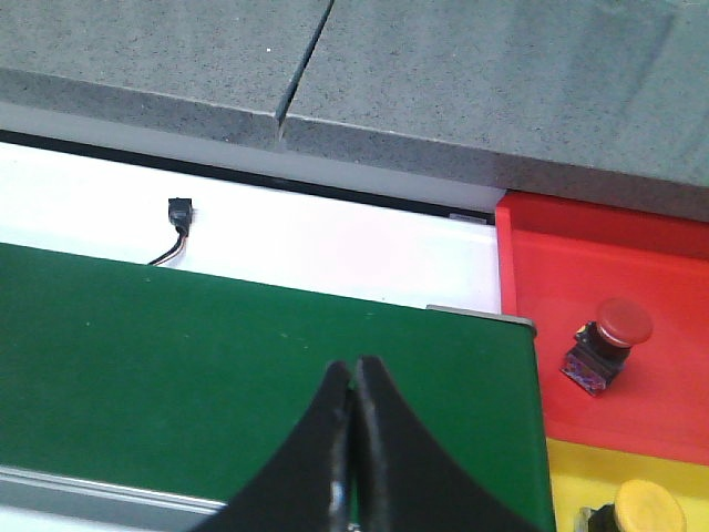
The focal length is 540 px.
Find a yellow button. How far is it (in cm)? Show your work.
Position in the image: (646, 509)
Edge pixels: (615, 505), (679, 505)
Size in pixels = 679 - 615 = 64 px
True size ~ 3.7 cm
Distance from the camera = focal length * true size / size in pixels = 540 * 3.7 / 64 = 31.2 cm
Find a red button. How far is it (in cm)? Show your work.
Position in the image: (624, 321)
Edge pixels: (597, 323), (651, 323)
Size in pixels = 651 - 597 = 54 px
True size ~ 3.7 cm
Distance from the camera = focal length * true size / size in pixels = 540 * 3.7 / 54 = 37.0 cm
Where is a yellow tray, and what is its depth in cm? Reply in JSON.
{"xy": [587, 473], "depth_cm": 38.0}
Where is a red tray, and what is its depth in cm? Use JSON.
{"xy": [572, 255], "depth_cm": 53.2}
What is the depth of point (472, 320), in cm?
38.2
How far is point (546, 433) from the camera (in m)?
0.371
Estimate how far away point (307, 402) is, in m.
0.331
